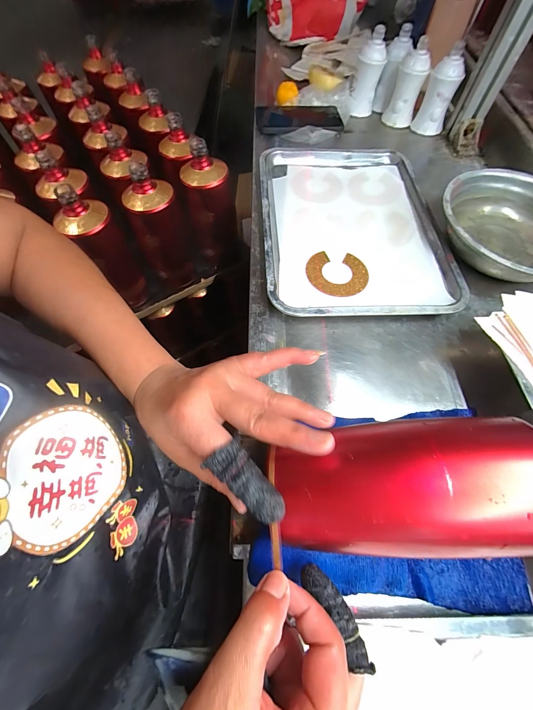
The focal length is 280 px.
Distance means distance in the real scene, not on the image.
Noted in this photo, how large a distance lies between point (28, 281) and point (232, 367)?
0.675ft

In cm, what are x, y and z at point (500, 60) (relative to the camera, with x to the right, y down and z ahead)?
(37.4, -47.2, 45.5)

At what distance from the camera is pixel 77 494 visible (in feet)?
0.624

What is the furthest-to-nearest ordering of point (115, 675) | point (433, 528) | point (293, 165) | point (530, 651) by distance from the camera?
point (293, 165) → point (530, 651) → point (115, 675) → point (433, 528)

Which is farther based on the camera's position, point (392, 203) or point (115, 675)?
point (392, 203)

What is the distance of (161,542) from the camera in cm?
25.0

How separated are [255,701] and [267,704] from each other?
0.010m

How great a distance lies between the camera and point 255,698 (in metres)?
0.130

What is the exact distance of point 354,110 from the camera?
1.909 feet

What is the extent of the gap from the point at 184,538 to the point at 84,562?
9.5 centimetres

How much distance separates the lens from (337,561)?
0.671ft

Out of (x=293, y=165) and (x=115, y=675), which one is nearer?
(x=115, y=675)

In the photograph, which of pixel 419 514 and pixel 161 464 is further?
pixel 161 464

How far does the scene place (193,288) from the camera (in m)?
0.576

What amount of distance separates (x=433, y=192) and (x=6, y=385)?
2.283 feet

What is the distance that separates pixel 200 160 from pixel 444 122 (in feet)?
1.642

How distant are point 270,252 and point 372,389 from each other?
21.7cm

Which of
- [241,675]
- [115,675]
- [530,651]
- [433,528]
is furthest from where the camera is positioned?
[530,651]

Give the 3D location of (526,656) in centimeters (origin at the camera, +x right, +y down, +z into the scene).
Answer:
(31.3, 36.5, 34.3)

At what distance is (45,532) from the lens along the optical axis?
168mm

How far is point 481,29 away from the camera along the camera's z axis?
55.2 centimetres

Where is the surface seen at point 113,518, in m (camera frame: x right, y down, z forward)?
(-0.113, 0.120, 0.208)

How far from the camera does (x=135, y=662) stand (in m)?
0.229
